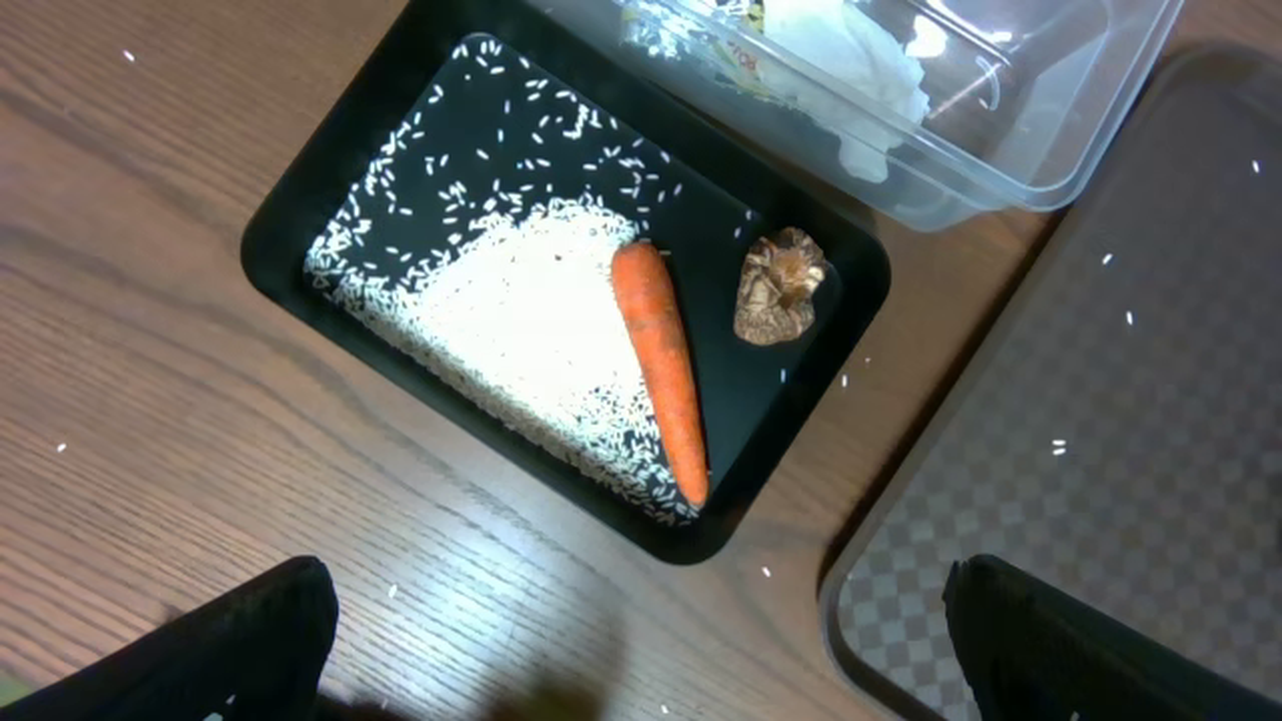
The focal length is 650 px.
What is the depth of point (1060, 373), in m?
0.352
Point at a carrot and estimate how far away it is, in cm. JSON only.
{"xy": [637, 273], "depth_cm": 32.5}
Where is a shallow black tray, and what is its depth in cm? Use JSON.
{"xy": [758, 401], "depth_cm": 34.6}
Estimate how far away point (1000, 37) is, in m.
0.354
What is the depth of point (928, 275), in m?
0.356
